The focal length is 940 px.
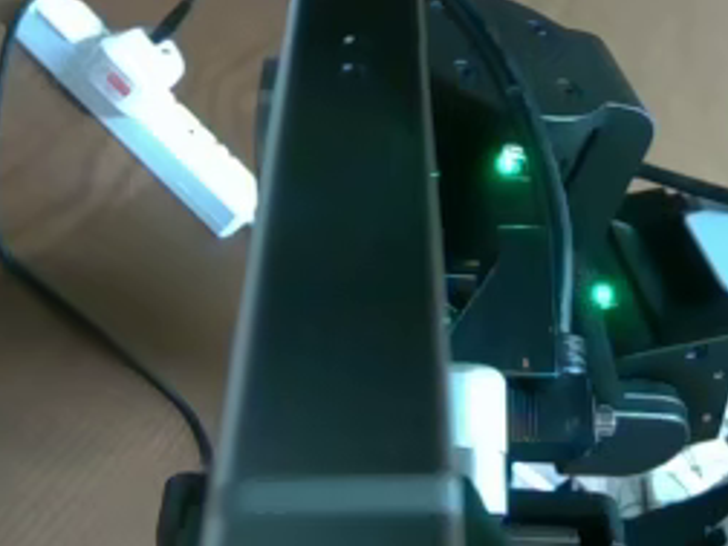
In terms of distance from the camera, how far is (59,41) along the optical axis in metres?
0.614

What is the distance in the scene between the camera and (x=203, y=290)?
0.601 meters

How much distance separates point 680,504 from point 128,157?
404mm

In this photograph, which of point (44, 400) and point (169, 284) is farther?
point (169, 284)

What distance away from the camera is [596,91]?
0.754 feet

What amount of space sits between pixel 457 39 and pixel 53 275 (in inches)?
13.80

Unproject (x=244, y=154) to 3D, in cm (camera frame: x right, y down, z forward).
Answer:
(-9.5, -9.5, 74.7)

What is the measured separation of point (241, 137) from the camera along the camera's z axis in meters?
0.759

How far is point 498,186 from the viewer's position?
212mm

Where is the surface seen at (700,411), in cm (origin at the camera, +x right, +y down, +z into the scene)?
(10.2, 4.2, 28.6)

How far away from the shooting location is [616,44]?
93.0 centimetres

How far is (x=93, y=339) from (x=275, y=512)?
1.532 ft

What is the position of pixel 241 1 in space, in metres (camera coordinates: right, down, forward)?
(-0.123, -0.273, 0.927)

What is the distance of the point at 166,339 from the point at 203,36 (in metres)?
0.367

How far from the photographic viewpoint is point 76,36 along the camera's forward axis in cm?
61.7

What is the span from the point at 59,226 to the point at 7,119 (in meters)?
0.082

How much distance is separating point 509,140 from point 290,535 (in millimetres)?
159

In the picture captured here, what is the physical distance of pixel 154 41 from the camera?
0.636m

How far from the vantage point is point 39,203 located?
1.779 feet
